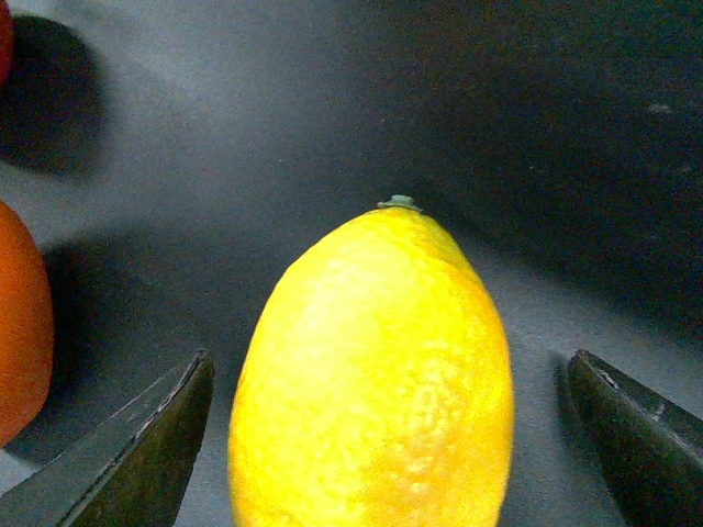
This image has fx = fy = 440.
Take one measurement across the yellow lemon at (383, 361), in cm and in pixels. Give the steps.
Physical span ≈ 5.0 cm
Endpoints: (244, 361), (510, 361)
Apparent span = 510 - 244 = 266 px
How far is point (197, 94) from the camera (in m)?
0.148
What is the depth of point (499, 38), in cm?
12.6
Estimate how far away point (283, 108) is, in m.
0.139
